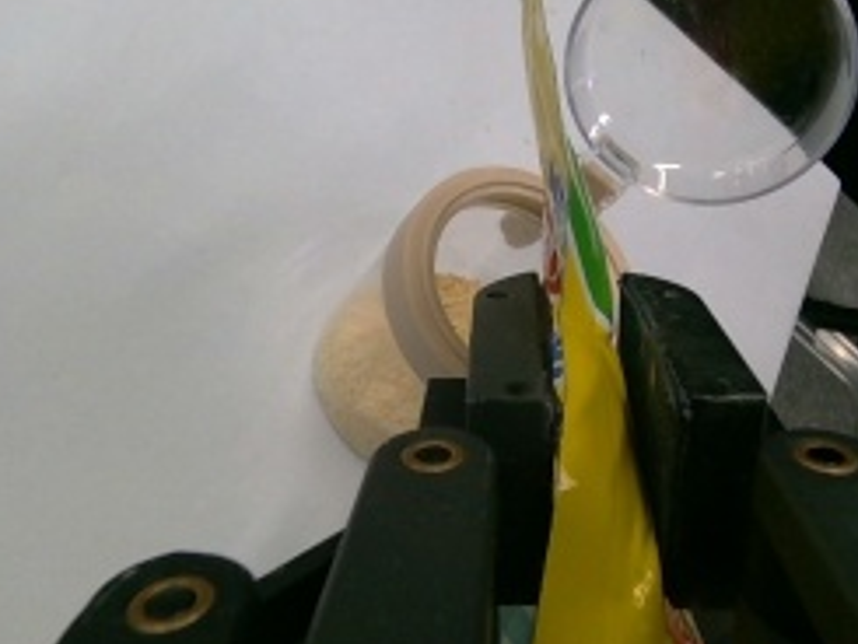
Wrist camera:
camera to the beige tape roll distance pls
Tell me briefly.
The camera is 202 mm from the beige tape roll.
